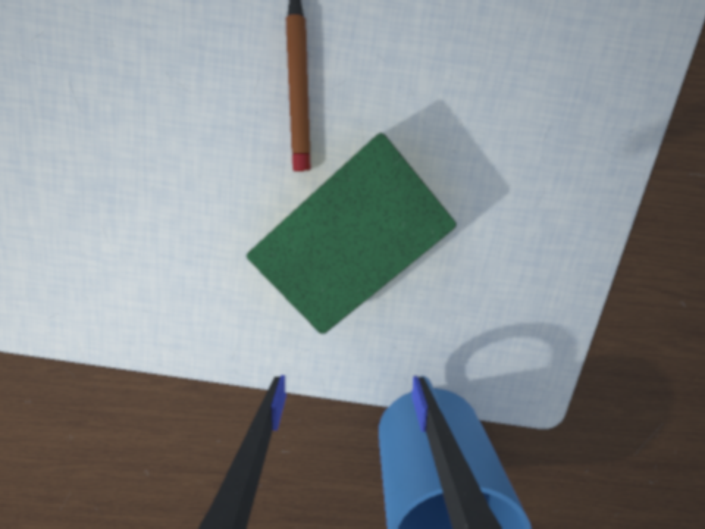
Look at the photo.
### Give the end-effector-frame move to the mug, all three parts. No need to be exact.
4 cm to the right, 10 cm down, 6 cm forward.

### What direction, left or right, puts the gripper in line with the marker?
Left.

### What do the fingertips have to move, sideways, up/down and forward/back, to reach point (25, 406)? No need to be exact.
27 cm to the left, 12 cm down, 15 cm forward.

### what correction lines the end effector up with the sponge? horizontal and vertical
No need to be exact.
0 cm to the right, 3 cm up.

